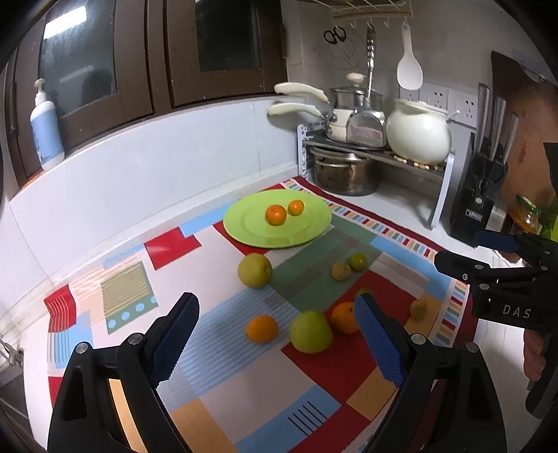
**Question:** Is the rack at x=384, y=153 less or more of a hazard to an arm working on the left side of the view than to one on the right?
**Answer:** Less

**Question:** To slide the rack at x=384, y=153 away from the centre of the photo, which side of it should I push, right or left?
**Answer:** Left

